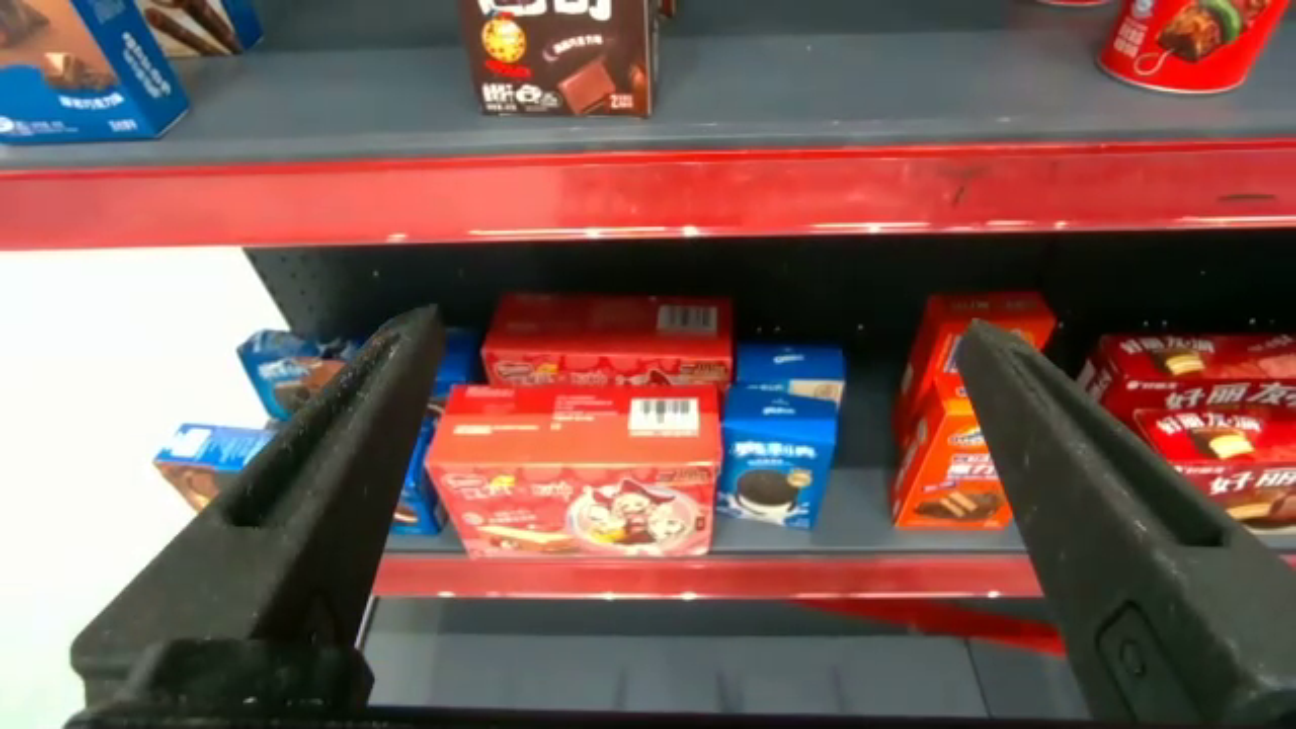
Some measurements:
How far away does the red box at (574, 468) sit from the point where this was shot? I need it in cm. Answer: 53.4cm
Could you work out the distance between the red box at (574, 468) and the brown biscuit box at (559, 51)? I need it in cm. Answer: 31.8cm
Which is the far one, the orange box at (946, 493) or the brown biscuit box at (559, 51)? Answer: the orange box
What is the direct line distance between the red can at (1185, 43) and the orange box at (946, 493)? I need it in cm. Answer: 38.7cm
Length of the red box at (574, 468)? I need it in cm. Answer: 23.8cm
